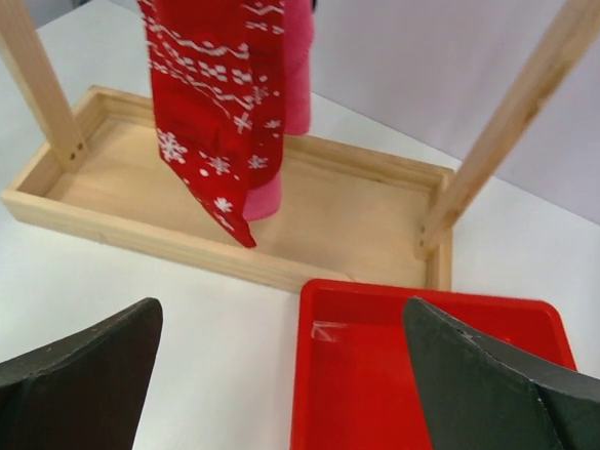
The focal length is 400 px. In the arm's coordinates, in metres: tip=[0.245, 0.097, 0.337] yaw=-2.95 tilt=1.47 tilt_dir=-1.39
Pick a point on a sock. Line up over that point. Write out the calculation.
Sock: pixel (221, 101)
Spot straight below the gripper: (253, 442)
Offset right in the picture ~ -0.034 m
Offset up in the picture ~ 0.116 m
Picture right, in the arm's axes = (cos(yaw), sin(yaw)) = (cos(-2.95), sin(-2.95)) = (-0.982, -0.190)
Picture up, in the arm's axes = (-sin(yaw), cos(yaw)) = (0.190, -0.982)
Move = offset right * picture right + offset up * picture up = -0.034 * (-0.982, -0.190) + 0.116 * (0.190, -0.982) = (0.055, -0.107) m
Target = tip + move = (0.245, 0.097) + (0.055, -0.107) = (0.300, -0.010) m
Distance to move = sqrt(0.055**2 + (-0.107)**2) = 0.120 m
Lined up already (within 0.02 m)? 0.120 >= 0.02, so no
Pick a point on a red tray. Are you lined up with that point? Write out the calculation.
Red tray: pixel (374, 410)
Spot straight below the gripper: (253, 442)
Offset right in the picture ~ 0.130 m
Offset up in the picture ~ 0.032 m
Picture right, in the arm's axes = (cos(yaw), sin(yaw)) = (cos(-2.95), sin(-2.95)) = (-0.982, -0.190)
Picture up, in the arm's axes = (-sin(yaw), cos(yaw)) = (0.190, -0.982)
Move = offset right * picture right + offset up * picture up = 0.130 * (-0.982, -0.190) + 0.032 * (0.190, -0.982) = (-0.122, -0.056) m
Target = tip + move = (0.245, 0.097) + (-0.122, -0.056) = (0.123, 0.041) m
Distance to move = sqrt((-0.122)**2 + (-0.056)**2) = 0.134 m
Lined up (within 0.02 m)? 0.134 >= 0.02, so no
